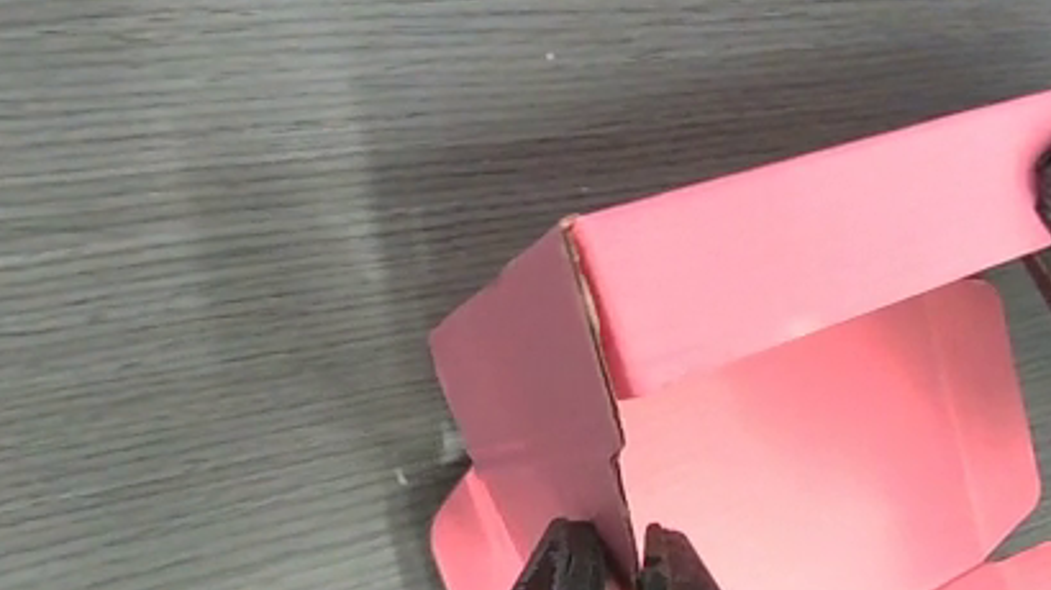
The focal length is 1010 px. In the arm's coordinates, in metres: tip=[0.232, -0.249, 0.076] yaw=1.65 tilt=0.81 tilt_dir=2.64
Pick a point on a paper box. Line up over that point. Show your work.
Paper box: pixel (865, 468)
Spot straight below the gripper: (516, 482)
Error right in the picture ≈ 0.094 m
Error up in the picture ≈ -0.013 m
Picture right, in the arm's axes = (cos(yaw), sin(yaw)) = (cos(1.65), sin(1.65)) = (-0.079, 0.997)
Picture up, in the arm's axes = (-sin(yaw), cos(yaw)) = (-0.997, -0.079)
Move = error right × picture right + error up × picture up = 0.094 × (-0.079, 0.997) + (-0.013) × (-0.997, -0.079) = (0.006, 0.095) m
Goal = tip + move = (0.232, -0.249) + (0.006, 0.095) = (0.238, -0.154) m
Length of the move = √(0.006² + 0.095²) = 0.095 m
Already lined up (within 0.02 m)? 0.095 ≥ 0.02, so no
